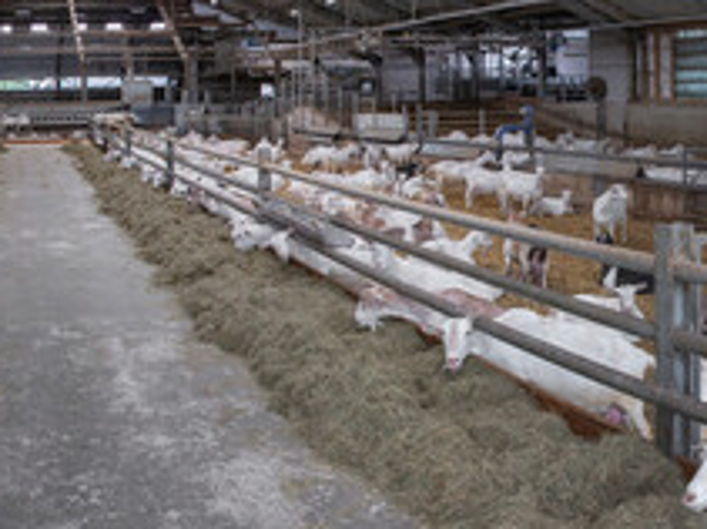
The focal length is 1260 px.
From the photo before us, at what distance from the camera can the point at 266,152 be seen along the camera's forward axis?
21.9 metres

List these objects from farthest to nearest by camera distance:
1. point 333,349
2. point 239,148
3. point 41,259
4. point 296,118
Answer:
point 296,118
point 239,148
point 41,259
point 333,349

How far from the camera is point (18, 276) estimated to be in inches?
441

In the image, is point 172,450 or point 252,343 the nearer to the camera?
point 172,450

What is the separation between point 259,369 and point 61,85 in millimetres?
59351

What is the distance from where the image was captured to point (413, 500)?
5.14m

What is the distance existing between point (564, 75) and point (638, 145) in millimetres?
15228

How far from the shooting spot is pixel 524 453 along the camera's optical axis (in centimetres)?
522

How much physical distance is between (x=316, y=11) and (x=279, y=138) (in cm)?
2078

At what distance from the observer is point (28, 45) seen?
6110 cm

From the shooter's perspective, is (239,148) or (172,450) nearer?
(172,450)

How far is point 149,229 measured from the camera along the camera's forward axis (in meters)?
13.9

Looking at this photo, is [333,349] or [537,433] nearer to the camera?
[537,433]

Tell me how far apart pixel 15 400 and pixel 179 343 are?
180 cm

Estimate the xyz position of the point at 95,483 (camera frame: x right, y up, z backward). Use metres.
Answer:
(-1.09, -0.94, -5.27)

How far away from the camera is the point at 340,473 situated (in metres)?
5.56

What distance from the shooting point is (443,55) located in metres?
55.0

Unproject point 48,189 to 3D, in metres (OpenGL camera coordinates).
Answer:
(-5.24, 1.31, -21.24)

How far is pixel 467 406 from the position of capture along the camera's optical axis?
6.14m

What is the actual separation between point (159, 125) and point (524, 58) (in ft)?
53.4

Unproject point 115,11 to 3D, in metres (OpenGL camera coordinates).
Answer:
(-12.12, 13.01, -63.52)

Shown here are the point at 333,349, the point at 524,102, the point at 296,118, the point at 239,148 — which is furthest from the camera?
the point at 524,102

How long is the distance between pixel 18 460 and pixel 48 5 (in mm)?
57750
